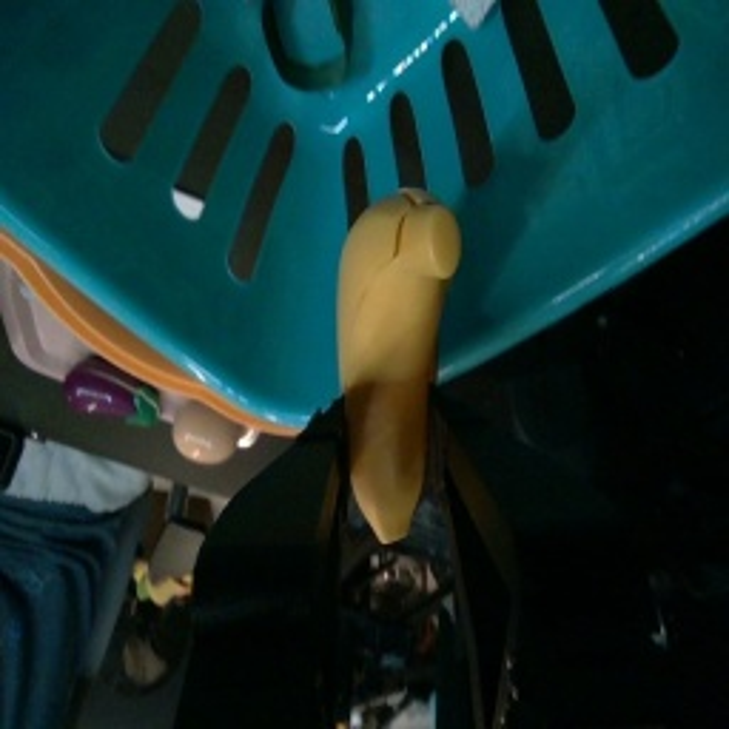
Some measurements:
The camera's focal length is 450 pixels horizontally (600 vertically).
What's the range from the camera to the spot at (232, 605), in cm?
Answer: 7.1 cm
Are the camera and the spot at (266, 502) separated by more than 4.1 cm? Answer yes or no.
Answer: yes
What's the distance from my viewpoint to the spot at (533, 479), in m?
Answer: 0.088 m
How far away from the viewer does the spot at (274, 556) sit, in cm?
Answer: 7.3 cm
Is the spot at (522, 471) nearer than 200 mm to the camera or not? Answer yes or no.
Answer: yes
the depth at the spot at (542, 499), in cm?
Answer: 8.2 cm
